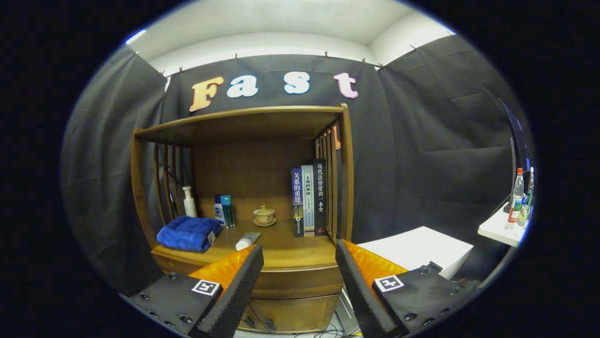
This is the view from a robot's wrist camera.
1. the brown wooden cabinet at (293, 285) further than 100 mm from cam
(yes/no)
yes
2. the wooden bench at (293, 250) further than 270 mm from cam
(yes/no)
yes
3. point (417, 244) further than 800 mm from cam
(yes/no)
no
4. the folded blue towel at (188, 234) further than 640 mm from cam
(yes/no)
no
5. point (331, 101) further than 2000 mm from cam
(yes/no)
no
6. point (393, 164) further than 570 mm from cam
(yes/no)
yes
